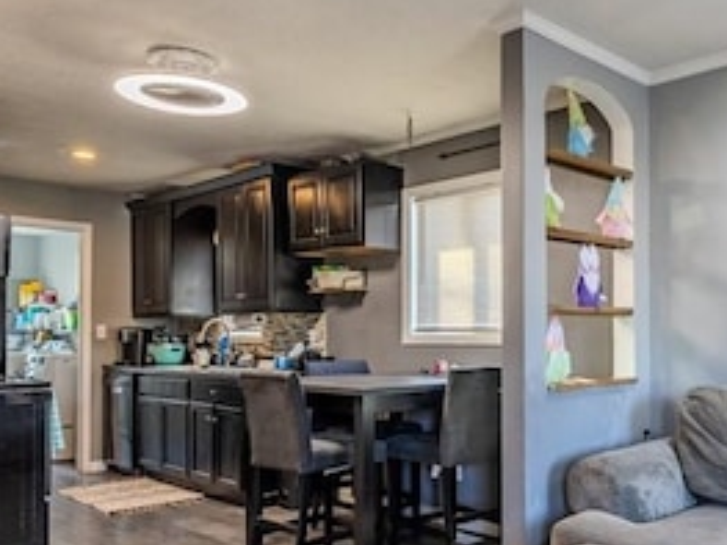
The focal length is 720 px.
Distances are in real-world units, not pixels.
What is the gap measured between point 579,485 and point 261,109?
2.84 meters

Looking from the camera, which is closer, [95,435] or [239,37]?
[239,37]

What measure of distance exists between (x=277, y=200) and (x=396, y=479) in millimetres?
2498

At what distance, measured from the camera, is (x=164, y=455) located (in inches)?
232

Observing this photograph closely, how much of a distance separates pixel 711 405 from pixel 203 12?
101 inches

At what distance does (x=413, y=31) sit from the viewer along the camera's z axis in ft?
10.2

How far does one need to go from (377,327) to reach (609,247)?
2223mm

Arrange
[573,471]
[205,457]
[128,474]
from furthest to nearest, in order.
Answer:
[128,474] → [205,457] → [573,471]

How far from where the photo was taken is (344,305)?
548 centimetres

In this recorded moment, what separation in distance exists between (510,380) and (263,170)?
3.30 metres

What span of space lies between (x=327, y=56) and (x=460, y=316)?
178 centimetres

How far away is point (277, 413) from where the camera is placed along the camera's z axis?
3381mm

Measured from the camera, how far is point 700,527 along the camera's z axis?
217 cm

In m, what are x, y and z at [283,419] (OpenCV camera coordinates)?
(-0.32, 0.67, 3.35)

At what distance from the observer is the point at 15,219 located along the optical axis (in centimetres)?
650

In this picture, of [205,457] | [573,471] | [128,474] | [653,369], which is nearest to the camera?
[573,471]

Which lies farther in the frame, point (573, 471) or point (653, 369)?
point (653, 369)

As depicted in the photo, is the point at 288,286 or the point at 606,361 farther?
the point at 288,286

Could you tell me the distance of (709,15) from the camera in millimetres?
2701

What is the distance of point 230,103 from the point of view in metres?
4.16

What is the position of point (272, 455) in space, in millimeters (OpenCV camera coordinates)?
(-377, 851, 3422)

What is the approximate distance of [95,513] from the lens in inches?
199

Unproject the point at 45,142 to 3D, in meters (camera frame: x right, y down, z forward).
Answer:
(-1.92, -0.79, 5.38)
